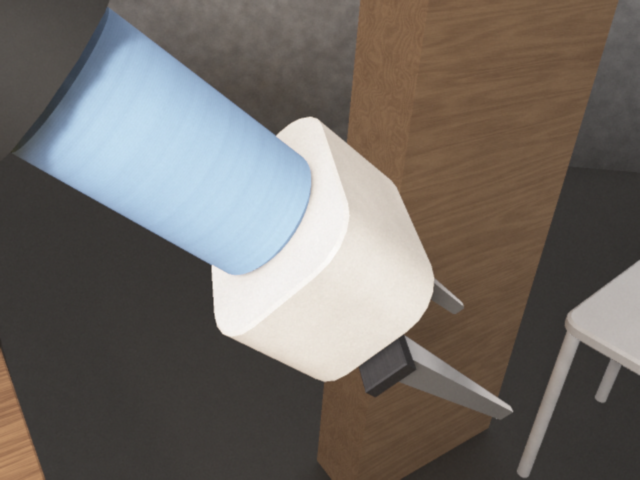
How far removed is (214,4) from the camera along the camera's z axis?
8.892ft

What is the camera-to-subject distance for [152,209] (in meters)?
0.168

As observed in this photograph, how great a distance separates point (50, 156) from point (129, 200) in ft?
0.074

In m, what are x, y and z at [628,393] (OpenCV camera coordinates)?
(0.853, 0.424, 1.701)

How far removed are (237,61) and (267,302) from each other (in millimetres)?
2809

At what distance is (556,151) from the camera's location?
112.8cm

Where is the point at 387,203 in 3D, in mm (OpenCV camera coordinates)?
(23, -12, 211)

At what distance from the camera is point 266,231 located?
0.181m

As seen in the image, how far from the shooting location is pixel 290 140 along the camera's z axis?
219 mm

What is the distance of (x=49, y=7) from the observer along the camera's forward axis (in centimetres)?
13.2

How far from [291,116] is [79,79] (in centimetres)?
287.1

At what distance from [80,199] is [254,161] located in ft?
7.975

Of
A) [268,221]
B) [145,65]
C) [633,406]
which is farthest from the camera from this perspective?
[633,406]

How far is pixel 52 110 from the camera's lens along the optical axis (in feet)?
0.473

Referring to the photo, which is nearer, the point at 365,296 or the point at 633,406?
the point at 365,296

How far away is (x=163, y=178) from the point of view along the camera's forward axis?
16.2 centimetres

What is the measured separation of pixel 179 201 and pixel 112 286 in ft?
6.249

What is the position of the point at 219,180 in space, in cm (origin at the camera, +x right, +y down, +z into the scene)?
(-2.7, -1.6, 16.8)

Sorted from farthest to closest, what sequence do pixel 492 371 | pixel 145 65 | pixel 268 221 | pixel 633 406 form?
pixel 633 406 → pixel 492 371 → pixel 268 221 → pixel 145 65

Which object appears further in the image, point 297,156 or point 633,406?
point 633,406

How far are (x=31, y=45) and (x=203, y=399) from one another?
1.539m

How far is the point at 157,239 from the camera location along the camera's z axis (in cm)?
221.0

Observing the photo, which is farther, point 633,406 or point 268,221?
point 633,406
